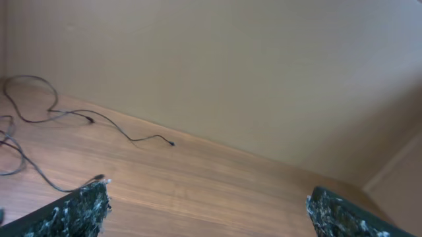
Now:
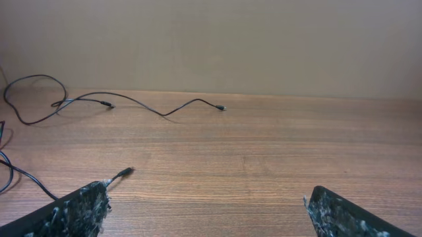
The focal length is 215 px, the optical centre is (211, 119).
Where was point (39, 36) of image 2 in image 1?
[50, 51]
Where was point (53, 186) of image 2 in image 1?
[50, 176]
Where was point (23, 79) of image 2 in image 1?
[20, 75]
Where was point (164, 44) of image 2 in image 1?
[145, 86]
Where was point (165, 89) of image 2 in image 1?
[135, 115]
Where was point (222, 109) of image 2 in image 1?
[172, 144]
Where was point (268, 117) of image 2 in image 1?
[202, 158]
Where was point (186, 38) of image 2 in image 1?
[163, 88]
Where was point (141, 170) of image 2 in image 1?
[109, 177]
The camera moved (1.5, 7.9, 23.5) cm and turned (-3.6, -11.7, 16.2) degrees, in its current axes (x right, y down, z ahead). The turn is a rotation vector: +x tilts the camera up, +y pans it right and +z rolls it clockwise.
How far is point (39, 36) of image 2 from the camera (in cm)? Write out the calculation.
Same point in image 1: (50, 51)
Lens distortion: small
Without the rotation = (50, 51) rotated by (3.6, 11.7, -16.2) degrees = (96, 83)
Disparity in x = 96 - 39 = 57 px
Pixels from centre = 96 - 211 = -115 px
Depth = (focal length * move right - pixels from centre * move ahead) / disparity = (215 * 1.5 - (-115) * 23.5) / 57 = (322.5 - (-2702.5)) / 57 = 3025 / 57 = 53.1 cm
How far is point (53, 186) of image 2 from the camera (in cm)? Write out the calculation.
Same point in image 1: (50, 176)
Lens distortion: small
Without the rotation = (50, 176) rotated by (3.6, 11.7, -16.2) degrees = (129, 188)
Disparity in x = 129 - 53 = 76 px
Pixels from centre = 129 - 211 = -82 px
Depth = (focal length * move right - pixels from centre * move ahead) / disparity = (215 * 1.5 - (-82) * 23.5) / 76 = (322.5 - (-1927)) / 76 = 2249.5 / 76 = 29.6 cm
